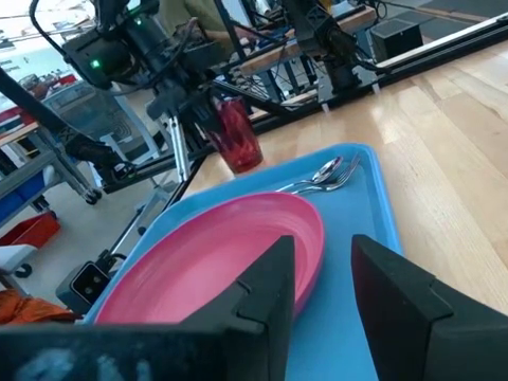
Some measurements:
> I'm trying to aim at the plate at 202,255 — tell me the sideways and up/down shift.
127 mm to the left and 166 mm down.
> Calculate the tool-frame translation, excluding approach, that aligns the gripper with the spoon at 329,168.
You'd move 34 mm to the right and 82 mm down.
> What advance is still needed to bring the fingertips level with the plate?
Looks like 269 mm.
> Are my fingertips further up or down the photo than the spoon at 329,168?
In the photo, the fingertips appear further down.
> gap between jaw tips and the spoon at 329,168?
approx 369 mm
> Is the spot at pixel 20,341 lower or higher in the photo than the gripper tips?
The spot at pixel 20,341 is lower in the photo.
